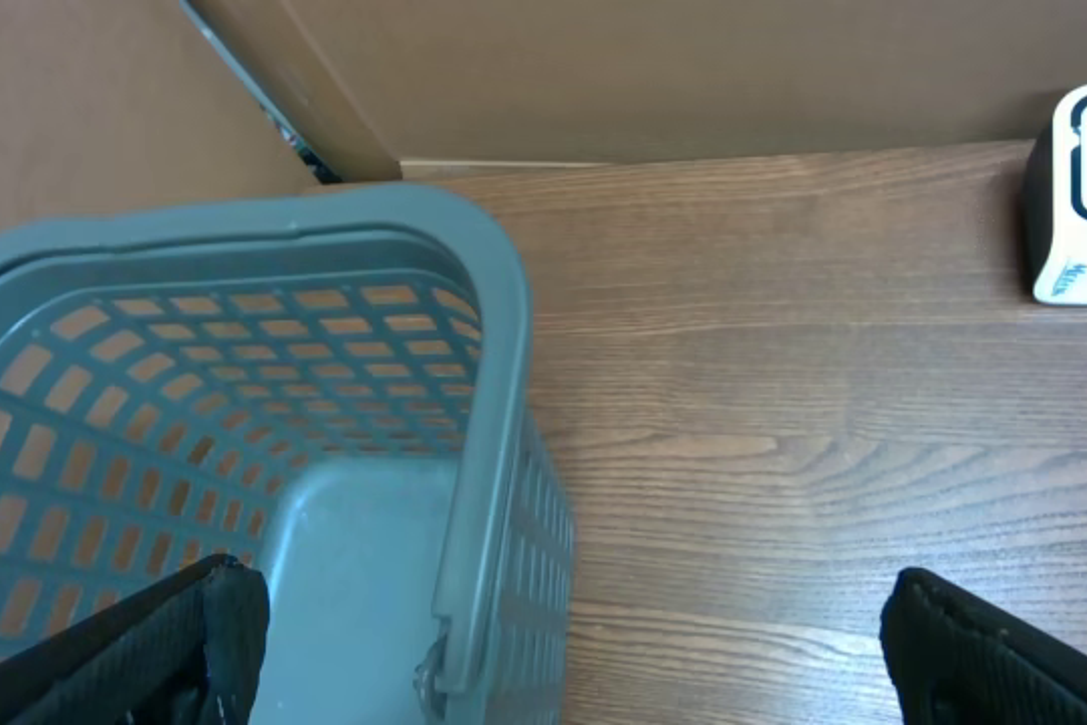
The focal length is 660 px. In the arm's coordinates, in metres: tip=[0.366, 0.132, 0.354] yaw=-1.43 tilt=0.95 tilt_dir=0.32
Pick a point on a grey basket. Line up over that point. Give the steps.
Grey basket: at (224, 381)
Where the gripper would land: (694, 673)
Offset right in the image ~ -0.255 m
Offset up in the image ~ 0.150 m
Image right, in the arm's axes = (cos(yaw), sin(yaw)) = (cos(-1.43), sin(-1.43)) = (0.140, -0.990)
Image up, in the arm's axes = (-sin(yaw), cos(yaw)) = (0.990, 0.140)
Move = offset right * image right + offset up * image up = -0.255 * (0.140, -0.990) + 0.150 * (0.990, 0.140) = (0.113, 0.273) m
Goal = tip + move = (0.366, 0.132) + (0.113, 0.273) = (0.479, 0.405) m
Length of the move = sqrt(0.113**2 + 0.273**2) = 0.295 m
Lined up before the move (within 0.02 m)? 0.295 >= 0.02, so no
